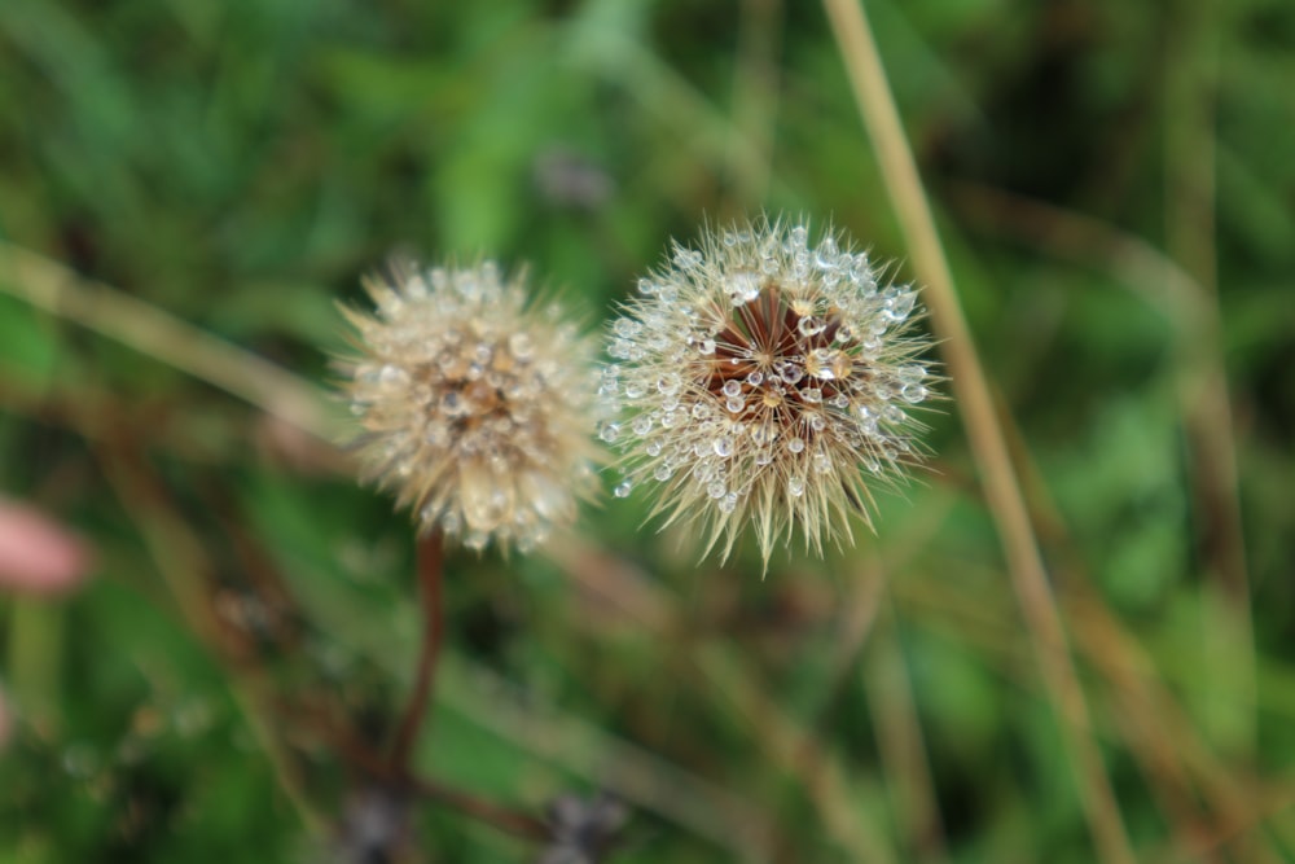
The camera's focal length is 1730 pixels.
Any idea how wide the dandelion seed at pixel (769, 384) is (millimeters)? About 20 millimetres
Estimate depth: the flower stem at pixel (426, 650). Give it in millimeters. About 122 millimetres
